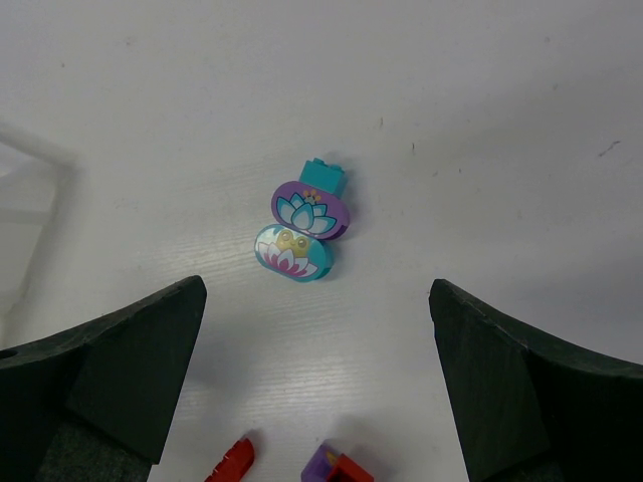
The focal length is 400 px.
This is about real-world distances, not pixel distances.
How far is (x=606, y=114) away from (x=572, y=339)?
0.178 m

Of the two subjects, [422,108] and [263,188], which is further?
[263,188]

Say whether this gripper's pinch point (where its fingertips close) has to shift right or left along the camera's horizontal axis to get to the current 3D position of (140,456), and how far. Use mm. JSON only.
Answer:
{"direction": "left", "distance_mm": 45}

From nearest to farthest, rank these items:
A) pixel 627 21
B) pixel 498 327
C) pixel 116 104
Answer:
1. pixel 498 327
2. pixel 627 21
3. pixel 116 104

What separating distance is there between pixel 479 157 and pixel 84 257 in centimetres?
39.3

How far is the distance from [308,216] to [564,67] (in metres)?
0.237

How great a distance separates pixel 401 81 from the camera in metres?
0.340

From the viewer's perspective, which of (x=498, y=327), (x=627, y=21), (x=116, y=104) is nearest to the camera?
(x=498, y=327)

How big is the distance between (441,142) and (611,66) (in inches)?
5.52

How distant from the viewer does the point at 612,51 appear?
30.6 centimetres

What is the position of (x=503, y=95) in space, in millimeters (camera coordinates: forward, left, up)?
(322, -144, 118)

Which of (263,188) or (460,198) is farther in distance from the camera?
(263,188)

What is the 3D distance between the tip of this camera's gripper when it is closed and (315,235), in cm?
17.2

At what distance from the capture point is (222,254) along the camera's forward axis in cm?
36.9

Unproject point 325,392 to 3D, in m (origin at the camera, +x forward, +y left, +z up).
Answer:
(0.344, 0.004, -0.134)

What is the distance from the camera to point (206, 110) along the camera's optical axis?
0.378 metres

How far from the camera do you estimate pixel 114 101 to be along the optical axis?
1.316 feet

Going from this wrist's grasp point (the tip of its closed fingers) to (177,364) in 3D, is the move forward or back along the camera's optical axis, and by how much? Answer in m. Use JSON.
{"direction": "back", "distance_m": 0.023}

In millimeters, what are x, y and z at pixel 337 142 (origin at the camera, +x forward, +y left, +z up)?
(350, -7, 86)

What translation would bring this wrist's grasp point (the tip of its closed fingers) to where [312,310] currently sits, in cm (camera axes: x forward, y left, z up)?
(20.0, 0.9, -4.5)

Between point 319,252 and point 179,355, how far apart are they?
0.197m

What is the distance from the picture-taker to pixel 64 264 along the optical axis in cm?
40.6

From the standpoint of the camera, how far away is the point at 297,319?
1.153ft

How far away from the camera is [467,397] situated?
0.109 meters

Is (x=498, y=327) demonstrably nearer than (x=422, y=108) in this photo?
Yes

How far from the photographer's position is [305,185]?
12.69 inches

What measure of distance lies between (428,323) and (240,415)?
190 mm
